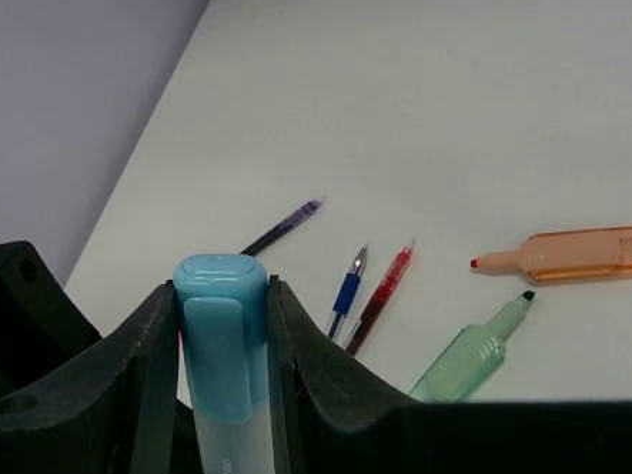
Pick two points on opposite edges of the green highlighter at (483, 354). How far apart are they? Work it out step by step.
Actual size ≈ 2.8 cm
Edge pixels: (459, 332), (498, 367)
Size in the image = √((498 − 459)² + (367 − 332)²) = 52 px
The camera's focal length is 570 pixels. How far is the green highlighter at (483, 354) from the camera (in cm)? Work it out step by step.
Depth = focal length × actual size ÷ size in the image = 570 × 2.8 ÷ 52 = 30.7 cm
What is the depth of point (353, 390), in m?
0.08
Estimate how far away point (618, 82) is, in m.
0.33
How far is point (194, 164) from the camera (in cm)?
62.1
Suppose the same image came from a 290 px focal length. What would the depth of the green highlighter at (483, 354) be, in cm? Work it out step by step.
Depth = focal length × actual size ÷ size in the image = 290 × 2.8 ÷ 52 = 15.6 cm
